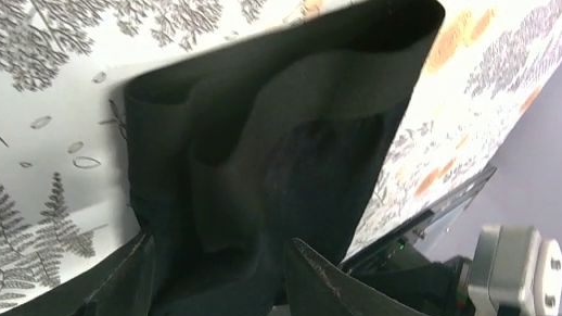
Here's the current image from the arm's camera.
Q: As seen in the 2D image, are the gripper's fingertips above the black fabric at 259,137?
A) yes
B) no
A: B)
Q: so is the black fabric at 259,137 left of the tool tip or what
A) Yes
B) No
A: B)
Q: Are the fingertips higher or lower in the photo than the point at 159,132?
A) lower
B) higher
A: A)
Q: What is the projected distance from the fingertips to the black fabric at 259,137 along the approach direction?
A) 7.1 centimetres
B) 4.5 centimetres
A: B)
